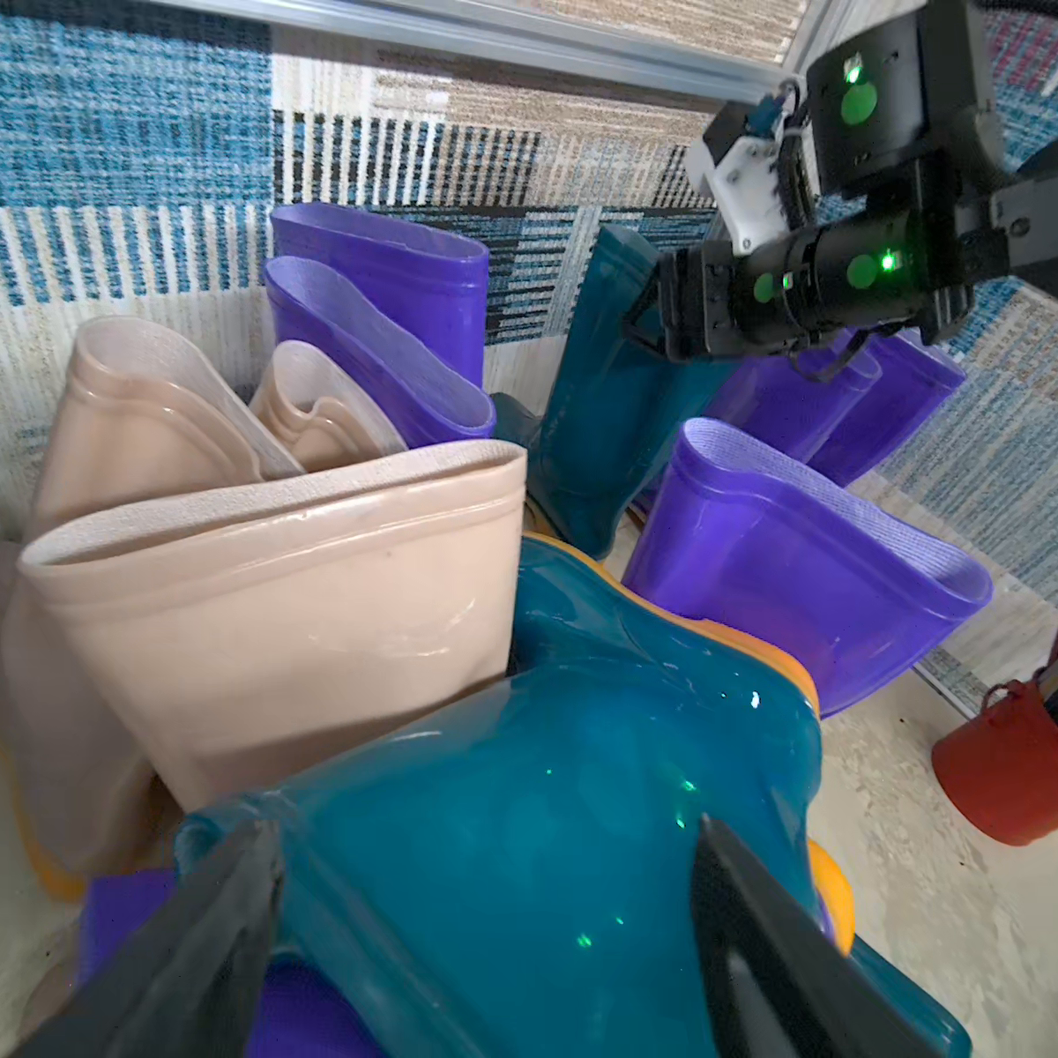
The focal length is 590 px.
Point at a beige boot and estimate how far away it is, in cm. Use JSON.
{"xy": [279, 614], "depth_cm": 19.5}
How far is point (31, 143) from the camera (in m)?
0.34
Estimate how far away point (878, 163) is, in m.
0.28
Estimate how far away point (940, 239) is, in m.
0.28
